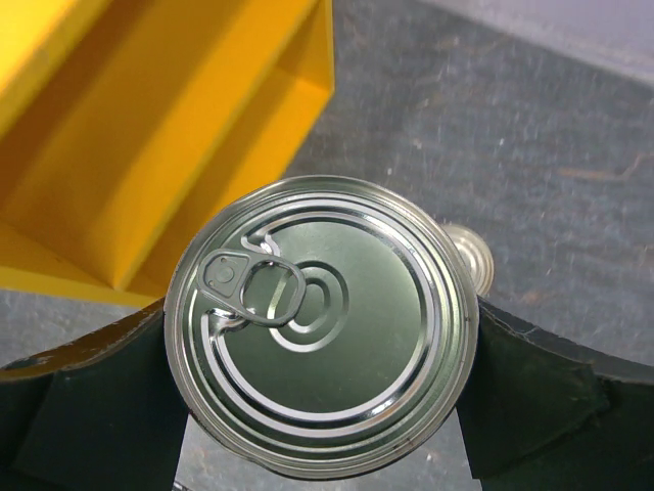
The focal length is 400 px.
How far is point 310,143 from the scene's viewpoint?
526 mm

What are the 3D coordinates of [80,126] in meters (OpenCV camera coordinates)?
(-0.195, -0.095, 0.312)

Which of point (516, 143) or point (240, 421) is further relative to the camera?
point (516, 143)

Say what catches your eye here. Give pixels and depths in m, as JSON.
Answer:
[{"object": "blue can", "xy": [322, 338], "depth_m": 0.107}]

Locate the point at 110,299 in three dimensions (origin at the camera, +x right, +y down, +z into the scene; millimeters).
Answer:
(-162, 39, 298)

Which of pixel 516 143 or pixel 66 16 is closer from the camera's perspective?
pixel 66 16

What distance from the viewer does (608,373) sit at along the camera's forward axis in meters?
0.066

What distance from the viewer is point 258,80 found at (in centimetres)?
34.2

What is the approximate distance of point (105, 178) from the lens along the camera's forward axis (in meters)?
0.311

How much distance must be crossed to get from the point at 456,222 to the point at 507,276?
88 mm

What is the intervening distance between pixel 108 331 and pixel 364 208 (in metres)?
0.075

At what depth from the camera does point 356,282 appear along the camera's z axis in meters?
0.112

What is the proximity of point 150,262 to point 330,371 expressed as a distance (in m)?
0.438

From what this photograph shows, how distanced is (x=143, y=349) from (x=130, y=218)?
0.244 meters

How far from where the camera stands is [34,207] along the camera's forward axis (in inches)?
11.94

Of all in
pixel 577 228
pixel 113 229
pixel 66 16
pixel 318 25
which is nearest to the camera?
pixel 66 16

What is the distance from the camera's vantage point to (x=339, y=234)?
0.388 ft

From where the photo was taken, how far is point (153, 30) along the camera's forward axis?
1.074 feet
